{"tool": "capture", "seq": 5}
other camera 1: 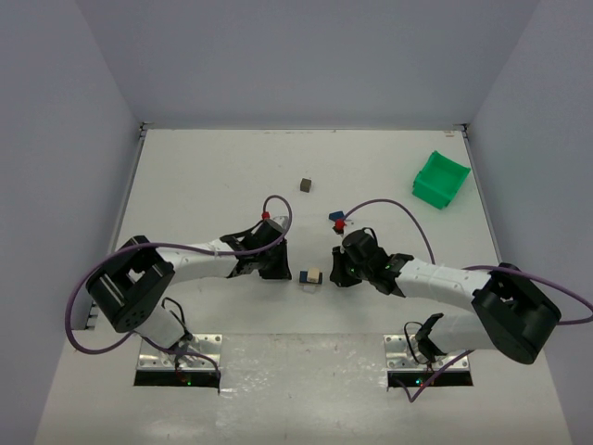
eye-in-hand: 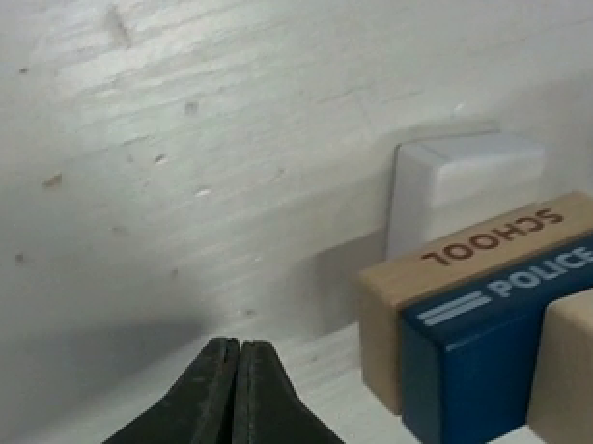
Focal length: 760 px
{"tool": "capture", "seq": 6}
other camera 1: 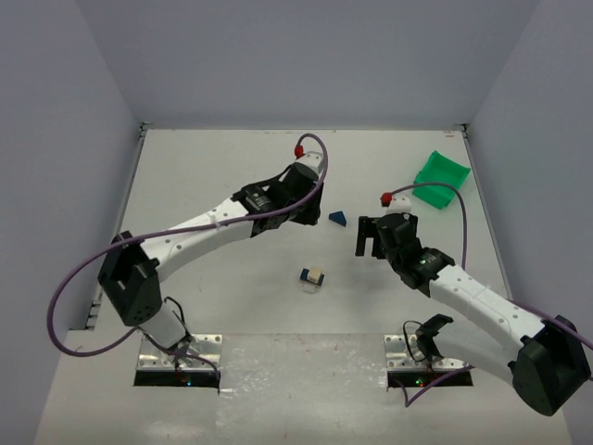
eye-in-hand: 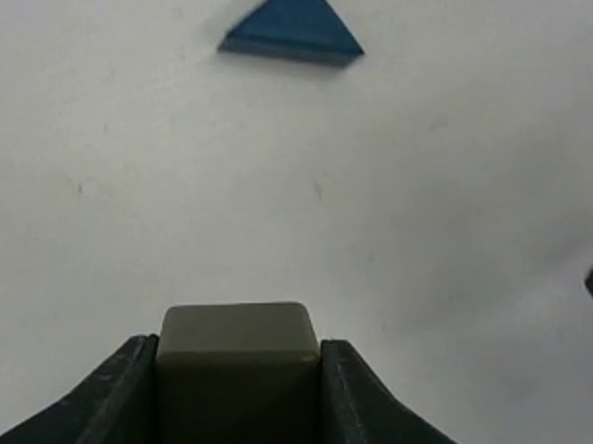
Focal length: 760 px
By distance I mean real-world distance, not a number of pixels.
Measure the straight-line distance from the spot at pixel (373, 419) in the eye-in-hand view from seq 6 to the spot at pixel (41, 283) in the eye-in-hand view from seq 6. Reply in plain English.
About 24.0 cm apart.
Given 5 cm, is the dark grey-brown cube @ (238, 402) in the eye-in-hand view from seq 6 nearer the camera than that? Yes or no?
no
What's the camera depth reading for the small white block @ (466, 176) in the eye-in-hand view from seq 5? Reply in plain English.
I'd say 15.1 cm.
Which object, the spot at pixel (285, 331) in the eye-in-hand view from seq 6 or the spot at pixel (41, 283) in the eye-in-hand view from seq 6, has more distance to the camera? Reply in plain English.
The spot at pixel (41, 283) in the eye-in-hand view from seq 6, by depth.
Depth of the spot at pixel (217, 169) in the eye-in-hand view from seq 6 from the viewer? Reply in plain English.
Looks like 32.7 cm.
